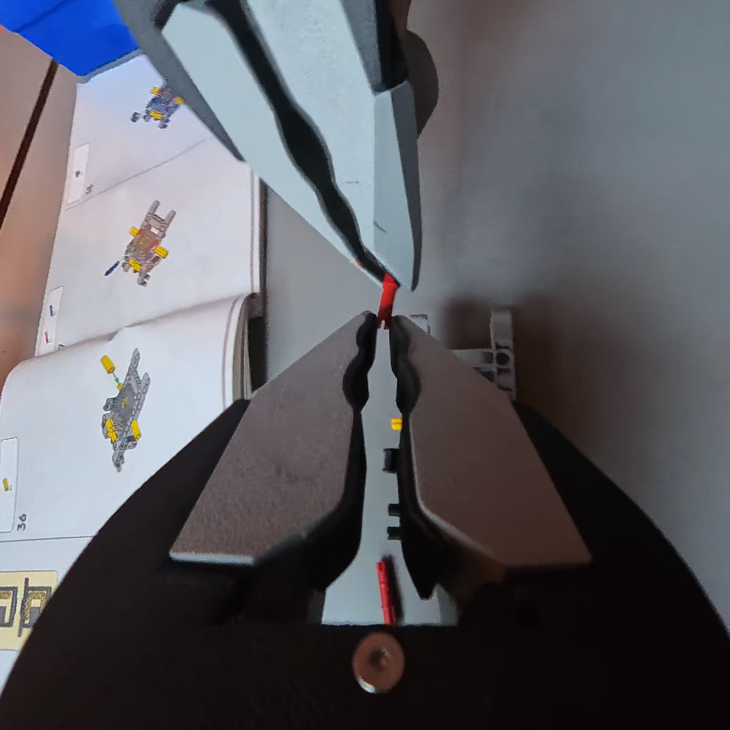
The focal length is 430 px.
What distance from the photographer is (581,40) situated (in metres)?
0.196

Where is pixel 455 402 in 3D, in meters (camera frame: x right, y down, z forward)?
(0.020, 0.008, 0.094)

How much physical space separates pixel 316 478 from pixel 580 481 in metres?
0.047

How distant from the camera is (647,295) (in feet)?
0.514

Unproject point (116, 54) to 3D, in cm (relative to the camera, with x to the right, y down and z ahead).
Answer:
(-21.6, -27.4, 38.9)

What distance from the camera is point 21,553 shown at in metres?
0.260

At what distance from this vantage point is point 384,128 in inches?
4.28

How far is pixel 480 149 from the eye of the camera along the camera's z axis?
0.671 ft

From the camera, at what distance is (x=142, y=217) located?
30.1cm

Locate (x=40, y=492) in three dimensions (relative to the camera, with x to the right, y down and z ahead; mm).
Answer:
(-188, 74, 263)

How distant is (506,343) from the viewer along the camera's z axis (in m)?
0.166

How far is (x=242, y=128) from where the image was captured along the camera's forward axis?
0.438 feet

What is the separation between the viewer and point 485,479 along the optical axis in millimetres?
77

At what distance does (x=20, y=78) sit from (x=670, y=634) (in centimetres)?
68.3

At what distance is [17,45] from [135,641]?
709 mm
